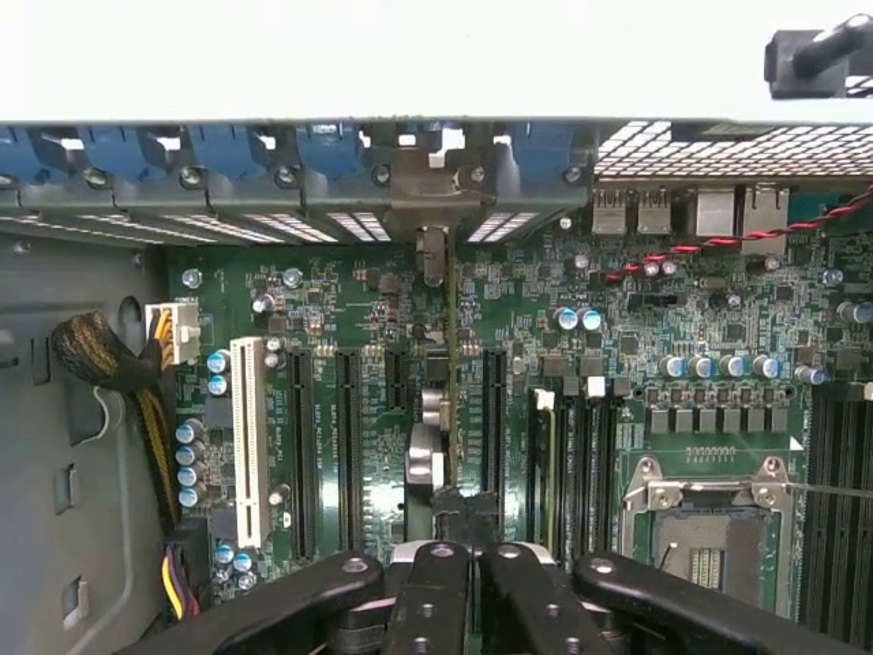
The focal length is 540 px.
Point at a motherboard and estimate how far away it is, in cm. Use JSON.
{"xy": [629, 412], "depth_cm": 22.9}
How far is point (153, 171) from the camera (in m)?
0.108
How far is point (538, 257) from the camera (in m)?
0.223
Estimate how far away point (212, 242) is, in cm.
20.5
